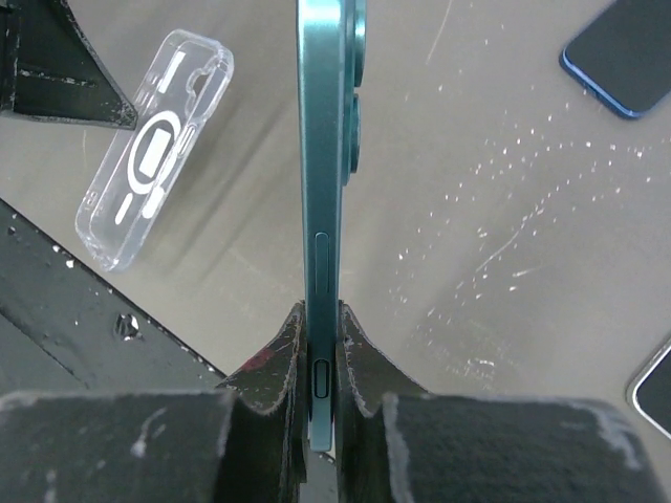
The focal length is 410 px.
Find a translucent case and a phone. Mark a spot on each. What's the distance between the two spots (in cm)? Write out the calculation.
Translucent case: pixel (187, 78), depth ≈ 29.4 cm
Phone: pixel (619, 58), depth ≈ 27.5 cm
Offset across the image ≈ 29.9 cm
Depth offset = 29.4 − 27.5 = 1.9 cm
Distance = √(offset across the image² + depth offset²) = √(29.9² + 1.9²) = 30.0 cm
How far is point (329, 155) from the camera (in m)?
0.075
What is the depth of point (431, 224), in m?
0.279
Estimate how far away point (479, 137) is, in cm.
28.4
